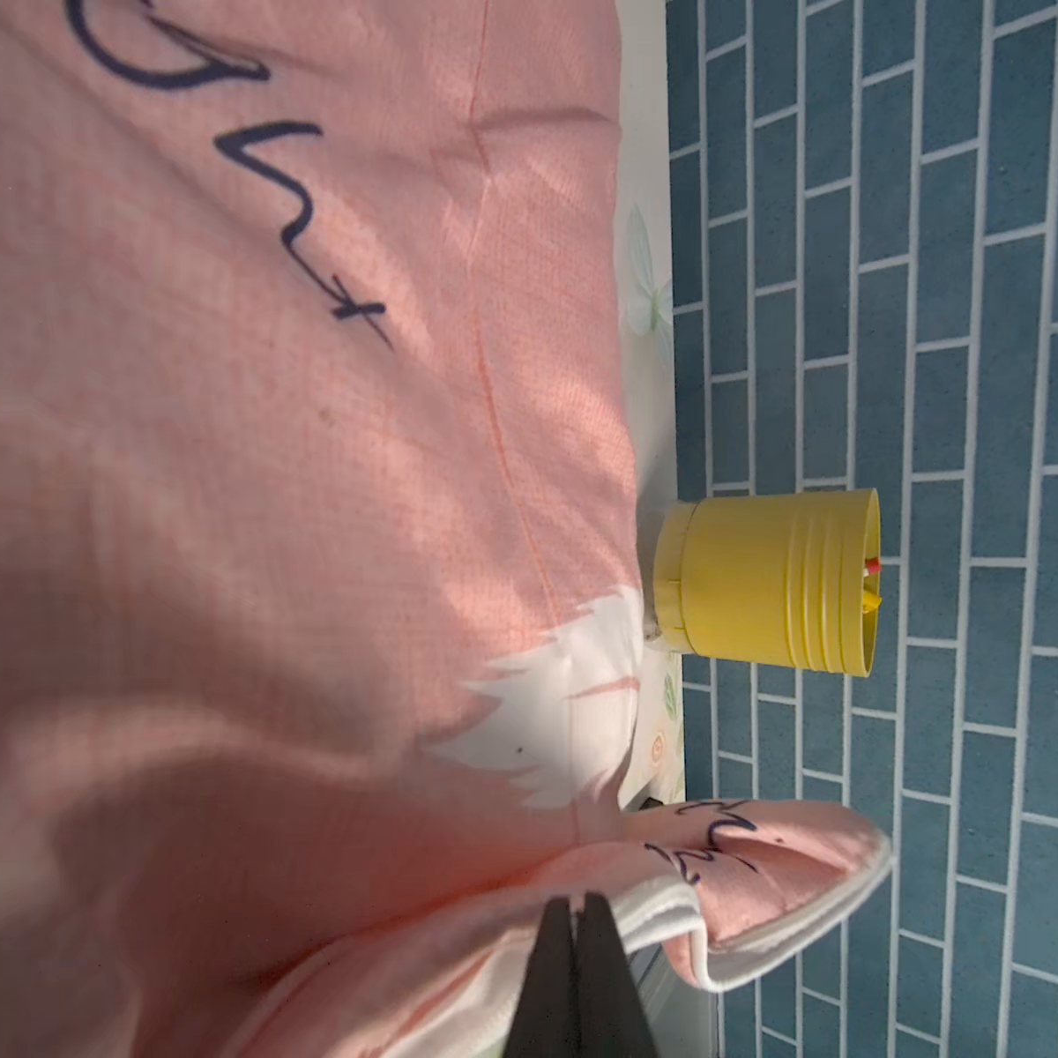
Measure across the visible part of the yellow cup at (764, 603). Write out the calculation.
Real span ≈ 10.2 cm
Opposite edges: (763, 662), (767, 497)
Span in the image = √((767 - 763)² + (662 - 497)²) = 165 px
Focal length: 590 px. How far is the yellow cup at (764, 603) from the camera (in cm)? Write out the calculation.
Depth = focal length × real span / span in the image = 590 × 10.2 / 165 = 36.5 cm
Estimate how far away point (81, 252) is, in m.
0.064
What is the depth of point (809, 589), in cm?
35.6
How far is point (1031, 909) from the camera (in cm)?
46.7
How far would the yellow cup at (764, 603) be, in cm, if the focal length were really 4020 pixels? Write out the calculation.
Depth = focal length × real span / span in the image = 4020 × 10.2 / 165 = 248.5 cm
